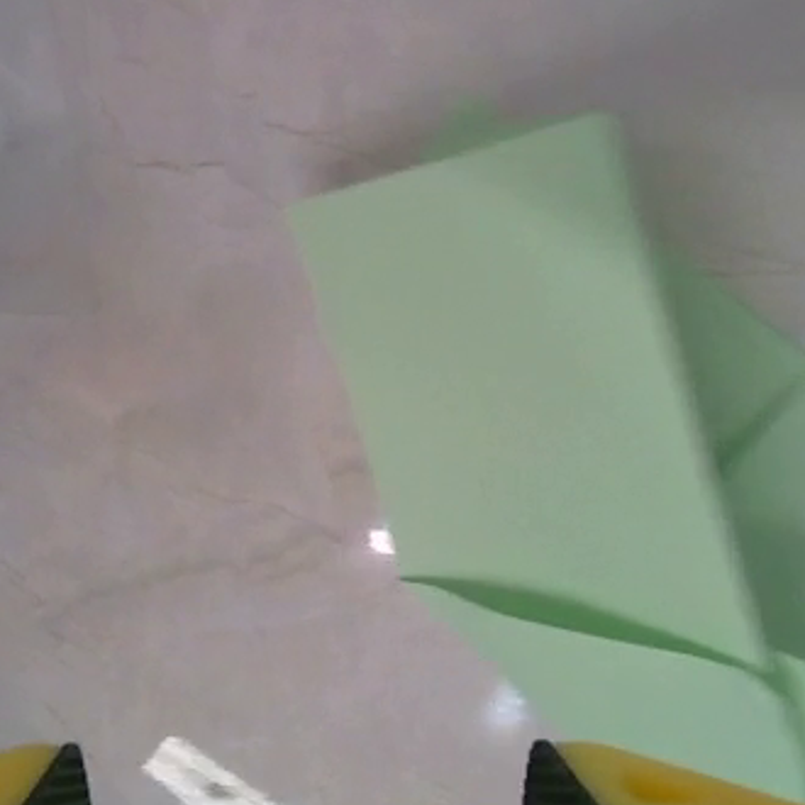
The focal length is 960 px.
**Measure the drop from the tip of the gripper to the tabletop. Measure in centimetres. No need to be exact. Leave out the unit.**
14

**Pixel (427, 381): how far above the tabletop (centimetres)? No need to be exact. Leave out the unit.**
0

